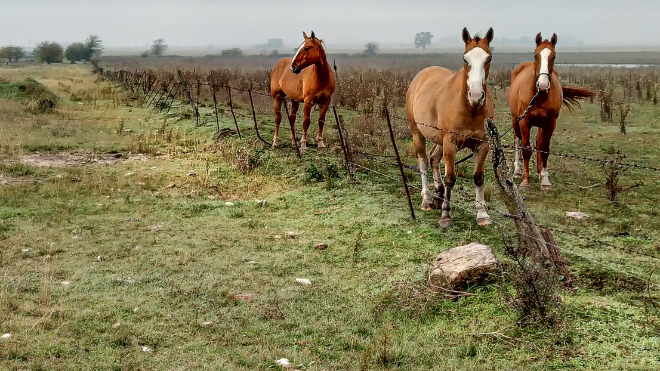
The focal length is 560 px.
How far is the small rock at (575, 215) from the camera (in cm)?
700.0
